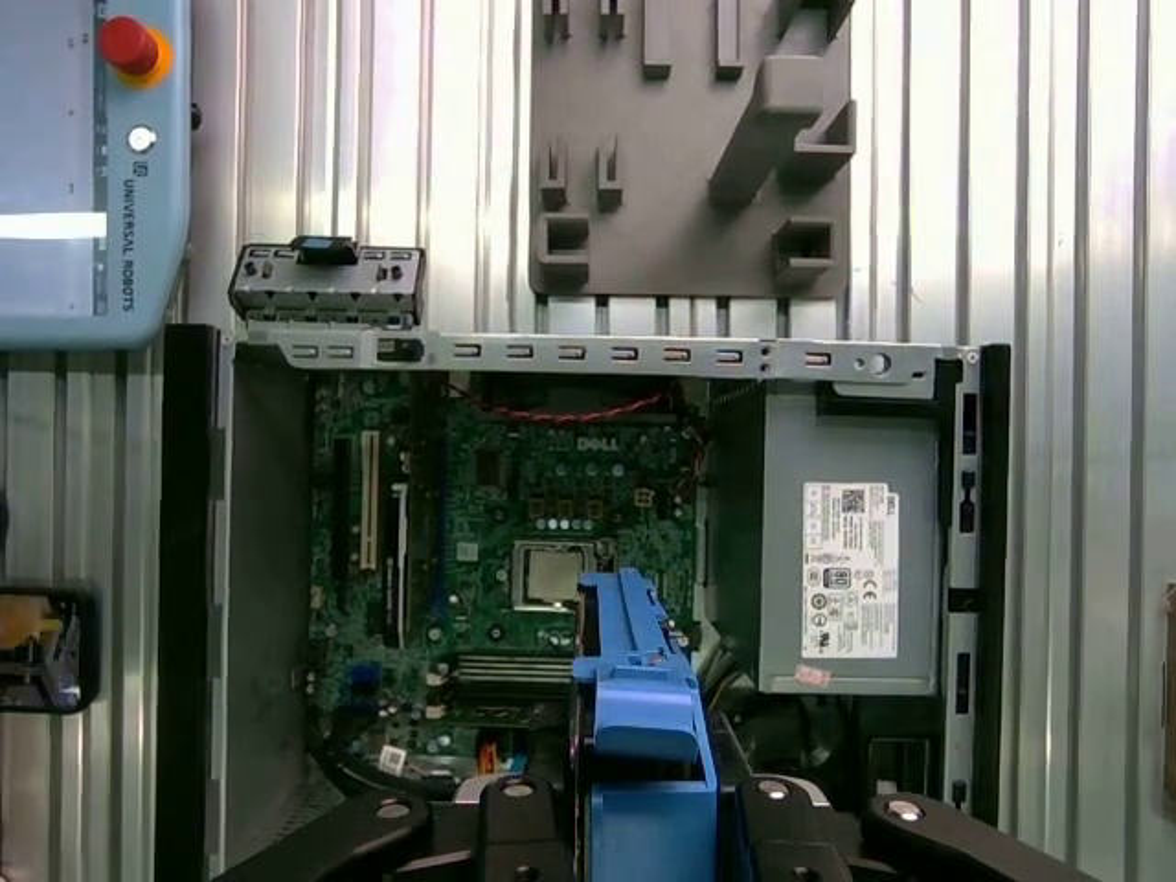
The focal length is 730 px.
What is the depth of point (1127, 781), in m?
0.483
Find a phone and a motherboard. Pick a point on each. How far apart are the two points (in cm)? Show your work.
Phone: at (50, 625), depth ~ 46.1 cm
Motherboard: at (463, 500), depth ~ 45.9 cm
Offset across the image ~ 27.9 cm
Depth offset = 46.1 - 45.9 = 0.2 cm
Distance = sqrt(offset across the image**2 + depth offset**2) = sqrt(27.9**2 + 0.2**2) = 27.9 cm
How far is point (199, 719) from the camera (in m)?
0.304
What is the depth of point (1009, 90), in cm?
48.1
